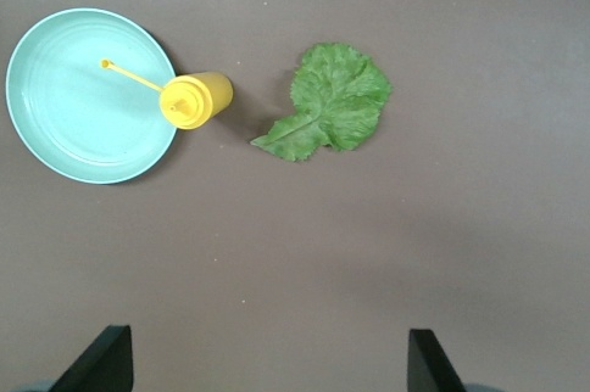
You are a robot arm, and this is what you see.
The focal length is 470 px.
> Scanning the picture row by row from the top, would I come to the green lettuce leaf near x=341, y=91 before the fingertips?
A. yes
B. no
A
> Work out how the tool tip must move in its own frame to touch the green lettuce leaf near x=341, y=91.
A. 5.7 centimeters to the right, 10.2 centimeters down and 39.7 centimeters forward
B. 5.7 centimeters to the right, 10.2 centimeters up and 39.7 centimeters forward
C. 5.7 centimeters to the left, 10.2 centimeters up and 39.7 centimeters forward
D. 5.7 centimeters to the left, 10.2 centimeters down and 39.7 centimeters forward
B
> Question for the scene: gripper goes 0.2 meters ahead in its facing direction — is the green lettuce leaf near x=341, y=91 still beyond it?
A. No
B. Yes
B
